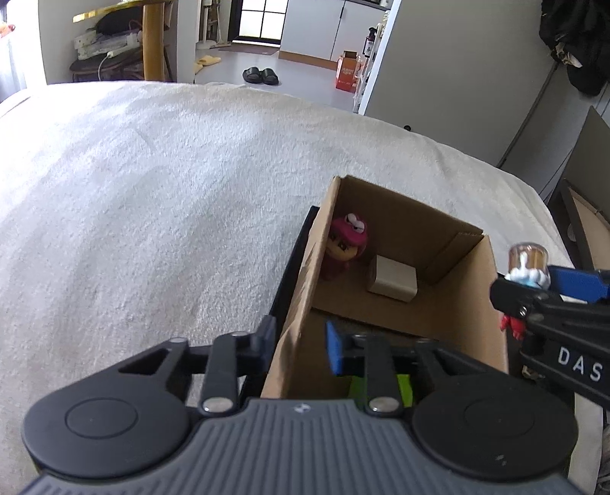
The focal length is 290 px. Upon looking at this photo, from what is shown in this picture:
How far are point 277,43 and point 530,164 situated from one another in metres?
2.627

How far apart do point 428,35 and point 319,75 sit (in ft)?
3.858

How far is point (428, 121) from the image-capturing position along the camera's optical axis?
1.346 metres

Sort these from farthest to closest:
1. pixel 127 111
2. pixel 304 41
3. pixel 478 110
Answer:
pixel 304 41 > pixel 478 110 > pixel 127 111

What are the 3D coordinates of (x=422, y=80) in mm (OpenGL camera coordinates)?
(635, 907, -1168)

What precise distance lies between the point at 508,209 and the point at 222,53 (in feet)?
8.957

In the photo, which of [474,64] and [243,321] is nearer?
[243,321]

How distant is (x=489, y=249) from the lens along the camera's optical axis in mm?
213

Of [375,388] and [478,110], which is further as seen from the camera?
[478,110]

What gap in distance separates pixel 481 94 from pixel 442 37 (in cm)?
38.1

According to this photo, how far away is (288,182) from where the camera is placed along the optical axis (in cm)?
37.9

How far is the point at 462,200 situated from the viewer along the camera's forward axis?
443 mm

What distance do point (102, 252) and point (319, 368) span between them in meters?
0.252

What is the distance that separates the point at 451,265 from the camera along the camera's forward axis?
0.861 feet

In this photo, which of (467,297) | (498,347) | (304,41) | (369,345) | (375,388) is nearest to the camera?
(375,388)

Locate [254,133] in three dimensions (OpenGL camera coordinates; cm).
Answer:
(-7.9, 20.5, -44.6)

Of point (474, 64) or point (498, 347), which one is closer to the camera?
point (498, 347)

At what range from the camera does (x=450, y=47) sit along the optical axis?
3.209ft

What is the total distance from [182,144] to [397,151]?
1.269 feet

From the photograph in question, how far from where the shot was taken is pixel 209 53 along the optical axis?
2076mm

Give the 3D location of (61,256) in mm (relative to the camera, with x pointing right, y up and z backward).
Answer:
(-273, -2, -238)

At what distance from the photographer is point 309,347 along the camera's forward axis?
0.229m

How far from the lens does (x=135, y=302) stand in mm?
229
